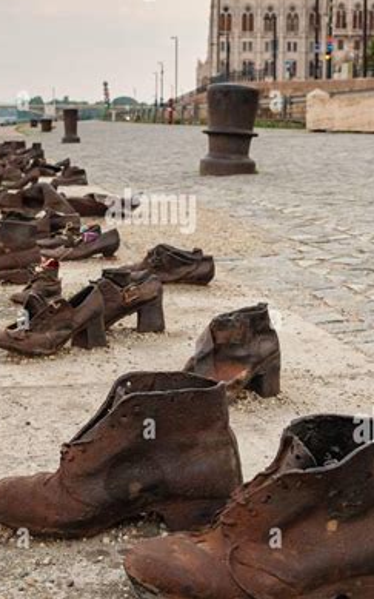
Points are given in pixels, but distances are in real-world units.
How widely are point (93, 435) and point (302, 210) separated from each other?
26.8ft

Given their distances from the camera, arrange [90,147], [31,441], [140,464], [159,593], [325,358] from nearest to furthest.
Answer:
[159,593]
[140,464]
[31,441]
[325,358]
[90,147]

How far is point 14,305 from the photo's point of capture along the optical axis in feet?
15.7

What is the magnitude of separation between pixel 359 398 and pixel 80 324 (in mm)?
1057

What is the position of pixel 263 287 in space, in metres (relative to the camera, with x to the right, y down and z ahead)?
(0.41, -0.07, 5.83)

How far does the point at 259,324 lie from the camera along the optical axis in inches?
134

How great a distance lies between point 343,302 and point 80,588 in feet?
11.9

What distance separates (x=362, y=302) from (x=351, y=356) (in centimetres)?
136

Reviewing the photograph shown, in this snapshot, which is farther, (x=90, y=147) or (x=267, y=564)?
(x=90, y=147)

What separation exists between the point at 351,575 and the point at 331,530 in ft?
0.29

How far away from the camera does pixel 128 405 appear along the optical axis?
2.30 metres

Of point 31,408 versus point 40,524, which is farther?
point 31,408

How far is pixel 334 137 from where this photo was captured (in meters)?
30.7

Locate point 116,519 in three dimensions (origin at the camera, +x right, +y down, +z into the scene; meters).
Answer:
(-0.15, 0.47, 2.33)

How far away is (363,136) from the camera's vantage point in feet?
103

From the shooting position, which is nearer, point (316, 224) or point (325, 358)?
point (325, 358)

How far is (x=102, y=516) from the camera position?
2.31 meters

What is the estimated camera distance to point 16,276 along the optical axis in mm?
5381

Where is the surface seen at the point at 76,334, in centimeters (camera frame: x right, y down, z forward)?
(-42, 13, 403)

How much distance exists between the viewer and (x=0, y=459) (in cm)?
277

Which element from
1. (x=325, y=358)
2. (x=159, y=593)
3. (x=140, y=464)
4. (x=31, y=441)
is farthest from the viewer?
(x=325, y=358)

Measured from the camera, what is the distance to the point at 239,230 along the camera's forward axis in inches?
332

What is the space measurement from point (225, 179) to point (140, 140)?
52.1ft
